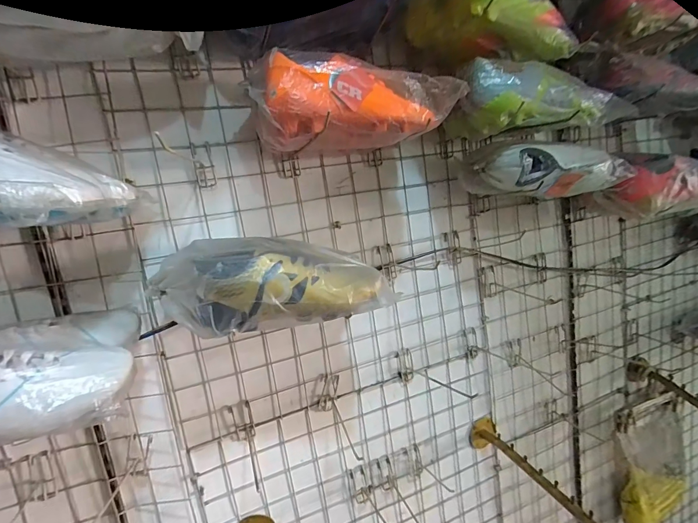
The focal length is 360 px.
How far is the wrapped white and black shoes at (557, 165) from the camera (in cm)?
61.9
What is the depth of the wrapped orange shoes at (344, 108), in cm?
49.1
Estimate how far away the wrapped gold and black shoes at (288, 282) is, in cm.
47.4
